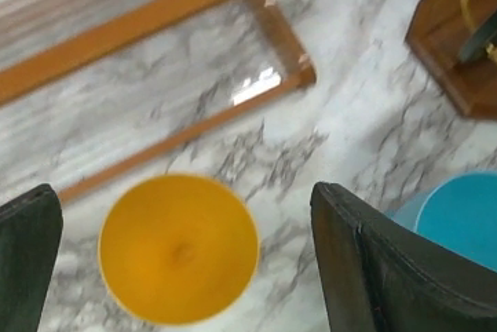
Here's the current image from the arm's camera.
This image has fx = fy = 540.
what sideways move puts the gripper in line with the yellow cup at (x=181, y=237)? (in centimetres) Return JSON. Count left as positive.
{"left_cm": 1.2}
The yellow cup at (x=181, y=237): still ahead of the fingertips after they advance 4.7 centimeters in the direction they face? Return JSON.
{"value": true}
